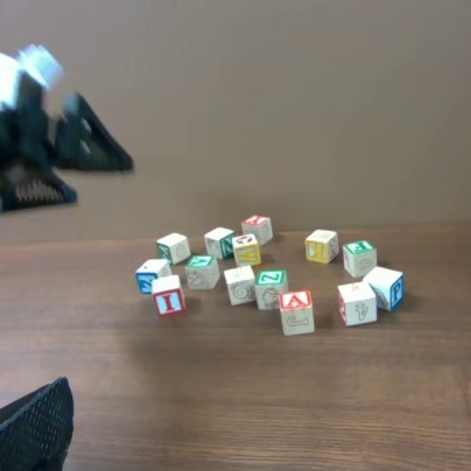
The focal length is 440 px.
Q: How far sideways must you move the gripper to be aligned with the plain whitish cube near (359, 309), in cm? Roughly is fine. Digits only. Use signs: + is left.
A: -7
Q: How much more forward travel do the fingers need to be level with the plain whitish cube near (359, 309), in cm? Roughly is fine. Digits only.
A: 28
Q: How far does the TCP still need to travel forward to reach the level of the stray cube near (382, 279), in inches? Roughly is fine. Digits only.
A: 12
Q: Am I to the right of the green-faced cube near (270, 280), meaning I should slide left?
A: yes
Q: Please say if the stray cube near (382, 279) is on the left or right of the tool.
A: right
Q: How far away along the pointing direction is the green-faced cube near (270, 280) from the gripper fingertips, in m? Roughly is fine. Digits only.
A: 0.33
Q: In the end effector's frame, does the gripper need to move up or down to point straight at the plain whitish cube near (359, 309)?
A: down
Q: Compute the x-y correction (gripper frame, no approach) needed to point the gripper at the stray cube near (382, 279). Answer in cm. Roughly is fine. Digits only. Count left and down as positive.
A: -9, 14
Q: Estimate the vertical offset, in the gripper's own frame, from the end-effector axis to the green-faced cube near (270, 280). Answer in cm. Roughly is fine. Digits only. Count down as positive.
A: 15
